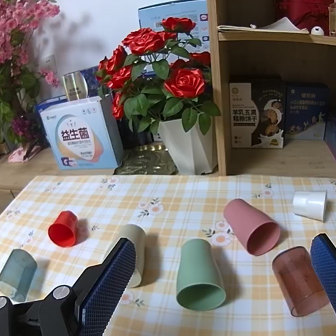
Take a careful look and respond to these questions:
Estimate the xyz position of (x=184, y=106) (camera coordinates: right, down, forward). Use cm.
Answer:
(3.5, -13.4, 53.4)

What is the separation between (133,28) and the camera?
83.7 cm

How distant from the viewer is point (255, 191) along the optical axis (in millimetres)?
553

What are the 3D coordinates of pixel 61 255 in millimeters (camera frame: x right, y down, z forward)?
(-242, 183, 484)

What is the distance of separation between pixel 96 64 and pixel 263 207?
0.872 meters

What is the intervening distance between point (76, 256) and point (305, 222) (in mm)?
484

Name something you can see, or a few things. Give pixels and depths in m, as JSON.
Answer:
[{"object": "white cup", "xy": [311, 204], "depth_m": 0.414}, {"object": "green cup", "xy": [199, 281], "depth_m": 0.305}, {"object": "brown cup", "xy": [299, 281], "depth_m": 0.271}, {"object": "pink cup", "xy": [252, 227], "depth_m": 0.373}]

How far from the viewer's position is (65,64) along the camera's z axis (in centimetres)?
99.6

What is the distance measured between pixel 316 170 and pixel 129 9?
873mm

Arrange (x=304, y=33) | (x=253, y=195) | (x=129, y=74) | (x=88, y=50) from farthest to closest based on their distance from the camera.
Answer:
(x=88, y=50), (x=253, y=195), (x=129, y=74), (x=304, y=33)

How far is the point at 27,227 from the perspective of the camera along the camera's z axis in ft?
1.932

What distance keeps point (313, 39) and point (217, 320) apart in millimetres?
544

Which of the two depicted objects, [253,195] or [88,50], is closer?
[253,195]

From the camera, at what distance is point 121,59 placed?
53.0 cm

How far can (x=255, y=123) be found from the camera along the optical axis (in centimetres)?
73.3

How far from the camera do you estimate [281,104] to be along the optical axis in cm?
67.6

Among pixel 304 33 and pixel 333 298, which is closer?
pixel 333 298

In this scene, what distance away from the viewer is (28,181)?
0.903m
